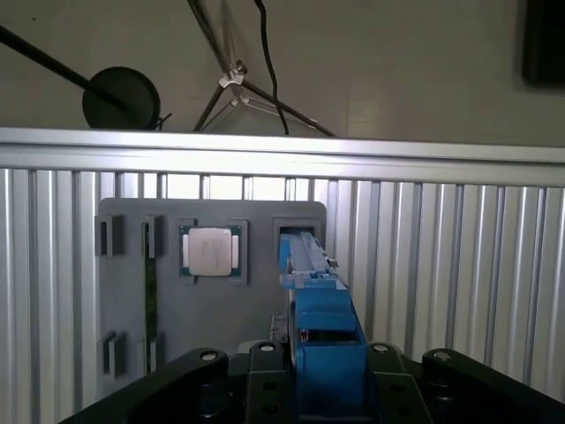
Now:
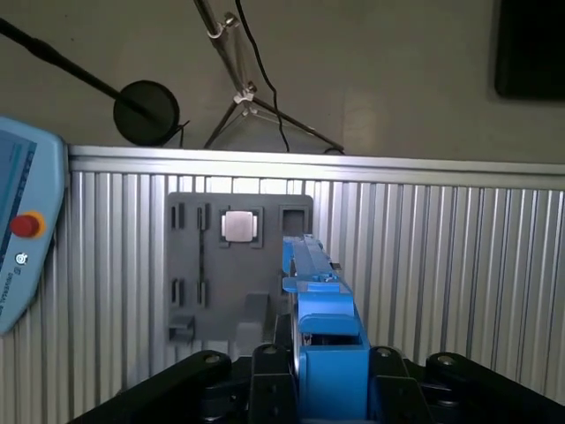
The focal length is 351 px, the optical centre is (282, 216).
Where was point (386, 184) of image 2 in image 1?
[435, 184]
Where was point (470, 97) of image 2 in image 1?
[494, 86]
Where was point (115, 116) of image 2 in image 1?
[84, 108]
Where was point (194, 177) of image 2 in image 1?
[141, 174]
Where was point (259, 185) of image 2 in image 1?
[242, 186]
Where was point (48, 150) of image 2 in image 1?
out of view
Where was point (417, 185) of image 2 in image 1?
[482, 186]
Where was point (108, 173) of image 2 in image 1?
[7, 169]
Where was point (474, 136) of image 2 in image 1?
[499, 131]
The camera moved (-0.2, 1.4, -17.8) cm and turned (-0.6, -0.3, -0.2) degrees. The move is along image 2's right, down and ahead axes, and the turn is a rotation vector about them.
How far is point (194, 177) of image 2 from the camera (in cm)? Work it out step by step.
Match in image 1: (141, 174)
Lens distortion: small
Corrected for the turn = (141, 174) rotated by (0.6, 0.3, 0.2) degrees = (143, 170)
Parallax in x = 143 - 194 = -51 px
Pixels from centre = 143 - 282 = -139 px
Depth = (focal length * move right - pixels from centre * move ahead) / parallax = (351 * (-0.2) - (-139) * (-17.8)) / (-51) = (-70.2 - 2474.2) / (-51) = -2544.4 / (-51) = 49.9 cm
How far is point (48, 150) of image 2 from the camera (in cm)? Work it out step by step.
Match in image 1: out of view, so can't triangulate
Estimated depth: about 45.2 cm
